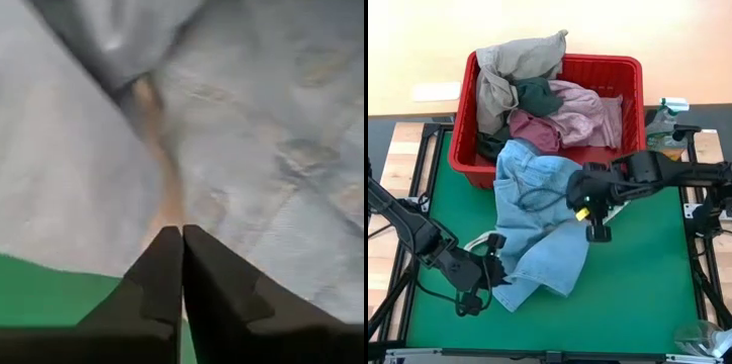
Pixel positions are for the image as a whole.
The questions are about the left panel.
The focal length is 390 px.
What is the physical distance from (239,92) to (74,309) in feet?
0.835

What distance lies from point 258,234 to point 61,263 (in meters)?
0.129

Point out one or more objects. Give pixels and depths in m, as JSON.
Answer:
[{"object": "jeans", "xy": [117, 251], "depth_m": 0.254}]

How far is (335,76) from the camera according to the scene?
24.3 centimetres

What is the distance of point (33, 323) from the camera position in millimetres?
359

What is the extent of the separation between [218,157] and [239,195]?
28 mm

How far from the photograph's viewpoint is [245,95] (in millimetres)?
251

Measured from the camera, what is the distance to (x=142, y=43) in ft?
0.739

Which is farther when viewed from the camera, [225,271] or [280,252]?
[280,252]

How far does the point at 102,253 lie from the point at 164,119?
0.317ft

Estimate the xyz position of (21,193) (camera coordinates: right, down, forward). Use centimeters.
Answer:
(-10.1, 0.7, 23.6)

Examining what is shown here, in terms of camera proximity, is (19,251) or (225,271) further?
(19,251)

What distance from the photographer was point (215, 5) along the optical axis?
0.232 m

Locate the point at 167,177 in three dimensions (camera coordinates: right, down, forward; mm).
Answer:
(-11, -3, 262)

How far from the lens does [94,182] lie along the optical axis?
242 mm

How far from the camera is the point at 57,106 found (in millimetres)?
225

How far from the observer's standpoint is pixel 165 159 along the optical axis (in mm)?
260
